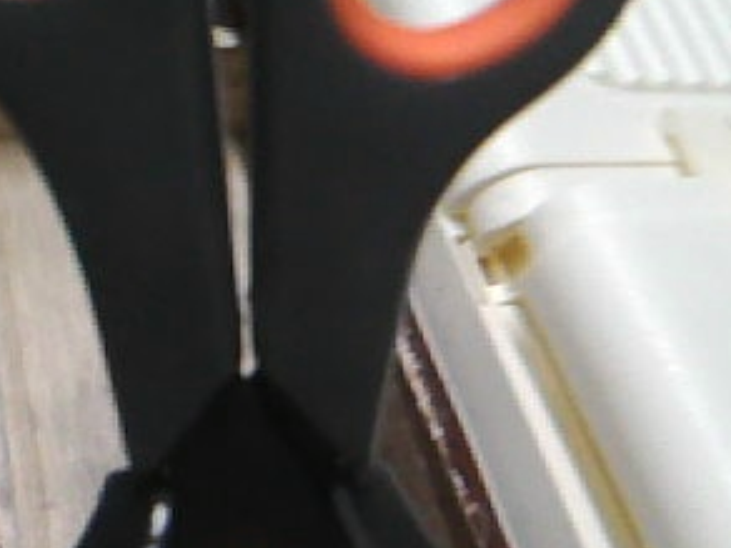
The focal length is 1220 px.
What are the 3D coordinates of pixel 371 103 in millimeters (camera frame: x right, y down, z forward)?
(1, -14, 102)

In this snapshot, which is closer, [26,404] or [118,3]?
[118,3]

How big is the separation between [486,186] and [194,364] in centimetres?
21.7

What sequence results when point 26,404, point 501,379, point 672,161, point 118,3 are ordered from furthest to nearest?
point 26,404 > point 672,161 > point 501,379 > point 118,3

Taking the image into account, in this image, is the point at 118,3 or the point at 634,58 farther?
the point at 634,58

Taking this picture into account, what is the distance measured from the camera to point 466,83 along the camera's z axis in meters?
0.104

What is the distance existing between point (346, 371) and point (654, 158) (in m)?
0.239

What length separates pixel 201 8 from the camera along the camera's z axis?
9.8 cm

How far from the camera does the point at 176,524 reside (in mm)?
104

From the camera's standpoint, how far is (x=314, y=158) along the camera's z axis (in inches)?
4.07

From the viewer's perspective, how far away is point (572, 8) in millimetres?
105

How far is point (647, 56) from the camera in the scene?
0.360m

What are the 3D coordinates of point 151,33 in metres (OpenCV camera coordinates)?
(-0.017, -0.019, 0.097)

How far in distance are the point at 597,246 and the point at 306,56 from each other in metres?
0.214

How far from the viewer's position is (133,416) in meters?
0.110

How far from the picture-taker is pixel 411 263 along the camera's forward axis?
0.357 feet

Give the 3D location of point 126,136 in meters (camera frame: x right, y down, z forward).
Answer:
(-0.020, -0.011, 0.100)

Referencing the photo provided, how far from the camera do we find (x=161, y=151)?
0.101 metres

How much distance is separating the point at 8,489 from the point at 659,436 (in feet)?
0.562

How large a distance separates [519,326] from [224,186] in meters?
0.215

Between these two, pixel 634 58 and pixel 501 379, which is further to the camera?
pixel 634 58

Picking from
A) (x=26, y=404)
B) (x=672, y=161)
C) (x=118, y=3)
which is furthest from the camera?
(x=26, y=404)

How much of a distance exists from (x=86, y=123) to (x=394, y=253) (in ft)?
0.095
